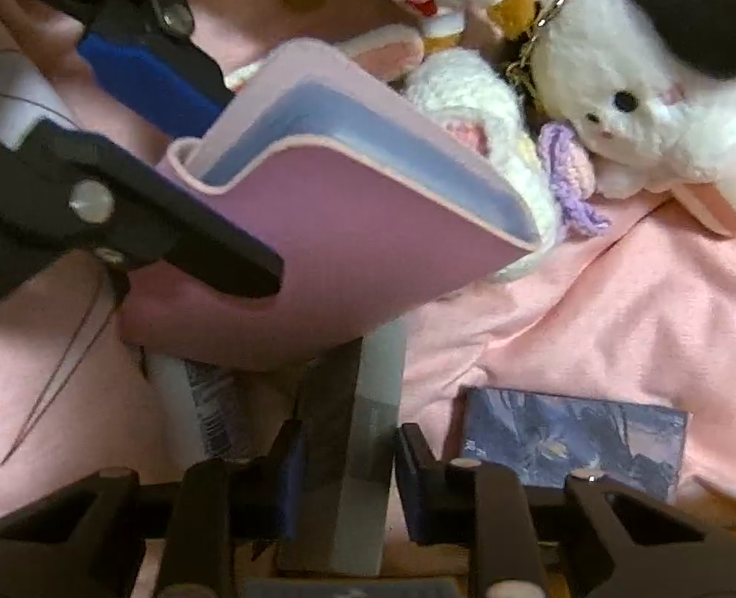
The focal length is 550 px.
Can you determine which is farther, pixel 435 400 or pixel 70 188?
pixel 435 400

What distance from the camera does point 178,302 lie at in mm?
140

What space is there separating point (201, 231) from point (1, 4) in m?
0.12

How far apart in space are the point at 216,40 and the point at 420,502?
0.15m

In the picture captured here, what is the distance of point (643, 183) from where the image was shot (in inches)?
6.92

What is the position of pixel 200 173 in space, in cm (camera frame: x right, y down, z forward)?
(-3.5, -2.6, 11.2)

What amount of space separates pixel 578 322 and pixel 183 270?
0.16 metres

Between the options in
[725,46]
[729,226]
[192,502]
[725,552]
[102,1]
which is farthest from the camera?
[729,226]

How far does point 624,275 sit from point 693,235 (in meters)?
0.03

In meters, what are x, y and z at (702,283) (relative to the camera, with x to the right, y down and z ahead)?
(0.132, -0.006, 0.193)

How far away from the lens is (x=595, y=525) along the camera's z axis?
0.07 meters

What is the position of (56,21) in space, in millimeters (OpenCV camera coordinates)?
(-97, -88, 140)

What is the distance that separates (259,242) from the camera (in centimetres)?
11.8

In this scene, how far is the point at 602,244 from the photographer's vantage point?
213 mm

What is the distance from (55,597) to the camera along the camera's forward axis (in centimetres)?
5.0

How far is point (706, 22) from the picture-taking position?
0.404ft

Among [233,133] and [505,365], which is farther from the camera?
[505,365]

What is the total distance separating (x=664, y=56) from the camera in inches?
5.38

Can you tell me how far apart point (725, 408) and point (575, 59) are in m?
0.15

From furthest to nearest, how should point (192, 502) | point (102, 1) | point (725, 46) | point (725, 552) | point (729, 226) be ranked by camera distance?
point (729, 226) → point (725, 46) → point (102, 1) → point (192, 502) → point (725, 552)

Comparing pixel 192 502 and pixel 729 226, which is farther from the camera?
pixel 729 226

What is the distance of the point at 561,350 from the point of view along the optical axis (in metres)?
0.21

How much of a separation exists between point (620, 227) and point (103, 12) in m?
0.20
